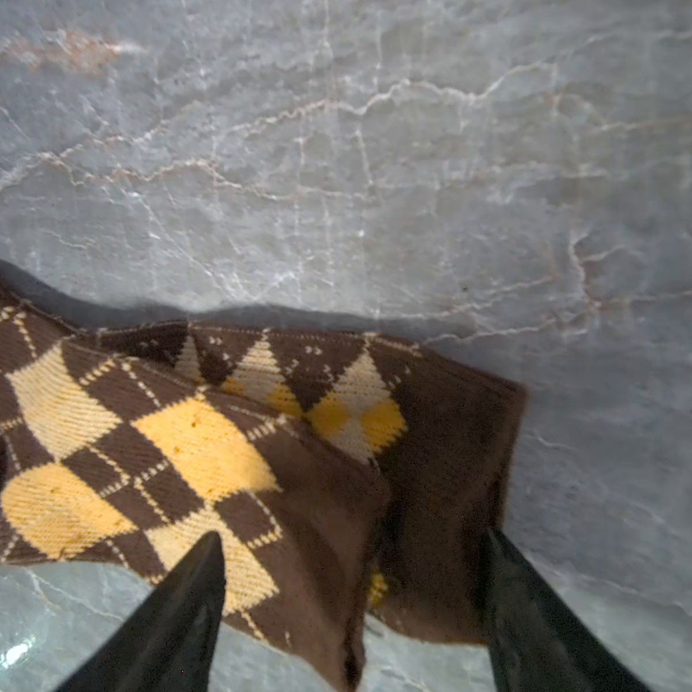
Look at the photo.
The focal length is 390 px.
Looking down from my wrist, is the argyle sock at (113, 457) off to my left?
Yes
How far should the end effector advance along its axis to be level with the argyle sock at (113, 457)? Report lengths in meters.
Approx. 0.039 m
